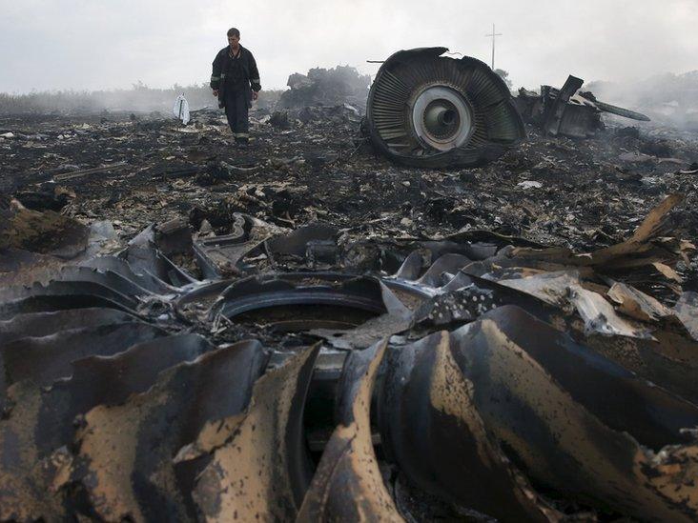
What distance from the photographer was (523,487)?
4.04 ft

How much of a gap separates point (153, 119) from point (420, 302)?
1762 centimetres

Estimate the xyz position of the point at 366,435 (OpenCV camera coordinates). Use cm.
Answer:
(4, 39, 118)

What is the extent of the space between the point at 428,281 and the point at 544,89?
39.2 feet

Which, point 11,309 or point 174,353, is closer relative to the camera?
point 174,353

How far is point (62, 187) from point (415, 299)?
18.1 ft

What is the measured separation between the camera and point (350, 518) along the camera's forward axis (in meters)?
1.05

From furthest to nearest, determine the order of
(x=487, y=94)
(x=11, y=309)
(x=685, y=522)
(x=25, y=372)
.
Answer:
(x=487, y=94)
(x=11, y=309)
(x=25, y=372)
(x=685, y=522)

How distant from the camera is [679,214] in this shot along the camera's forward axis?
589cm

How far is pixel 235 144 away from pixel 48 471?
982 cm

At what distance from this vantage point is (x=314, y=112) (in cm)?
1674

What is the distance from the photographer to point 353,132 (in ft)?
43.0

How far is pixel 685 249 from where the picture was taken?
253 cm

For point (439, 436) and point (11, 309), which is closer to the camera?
point (439, 436)

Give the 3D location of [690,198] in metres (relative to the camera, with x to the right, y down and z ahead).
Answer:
(4.45, -0.82, 6.74)

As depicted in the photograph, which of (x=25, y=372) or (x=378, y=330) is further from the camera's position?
(x=378, y=330)

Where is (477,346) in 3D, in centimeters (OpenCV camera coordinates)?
(35, 23, 143)

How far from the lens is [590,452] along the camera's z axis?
123 centimetres

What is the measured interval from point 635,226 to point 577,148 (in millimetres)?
6782

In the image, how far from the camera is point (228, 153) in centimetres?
938

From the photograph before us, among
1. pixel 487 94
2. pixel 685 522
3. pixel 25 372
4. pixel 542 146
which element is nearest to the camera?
pixel 685 522

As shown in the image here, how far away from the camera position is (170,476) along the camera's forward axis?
1238 millimetres

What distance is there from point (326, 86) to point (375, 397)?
82.1 ft
